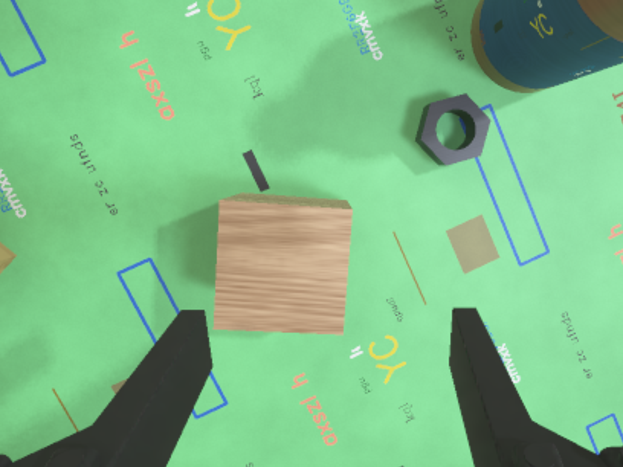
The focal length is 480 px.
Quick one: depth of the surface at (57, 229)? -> The surface at (57, 229) sits about 0.261 metres away.
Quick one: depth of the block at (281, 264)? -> The block at (281, 264) sits about 0.205 metres away.
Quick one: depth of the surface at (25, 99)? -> The surface at (25, 99) sits about 0.253 metres away.
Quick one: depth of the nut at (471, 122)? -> The nut at (471, 122) sits about 0.236 metres away.
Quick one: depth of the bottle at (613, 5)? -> The bottle at (613, 5) sits about 0.131 metres away.
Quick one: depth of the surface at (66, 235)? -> The surface at (66, 235) sits about 0.262 metres away.
